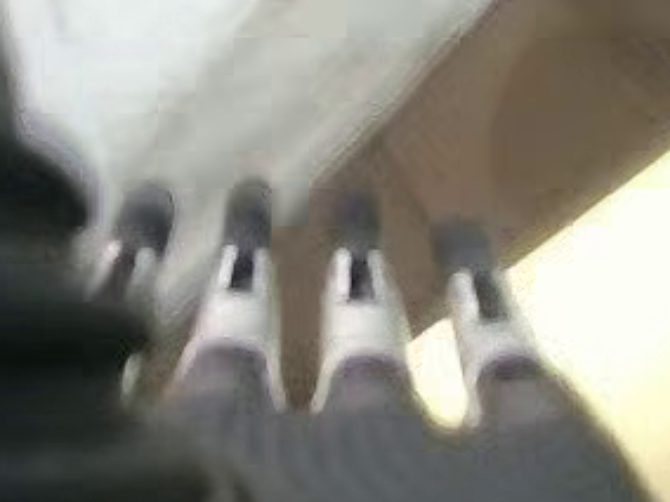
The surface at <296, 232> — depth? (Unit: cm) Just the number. 63.4
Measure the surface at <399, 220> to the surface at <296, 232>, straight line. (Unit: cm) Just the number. 10.1
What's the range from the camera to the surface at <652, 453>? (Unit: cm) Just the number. 65.0
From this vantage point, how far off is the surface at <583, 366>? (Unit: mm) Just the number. 684
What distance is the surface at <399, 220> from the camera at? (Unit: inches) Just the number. 22.7
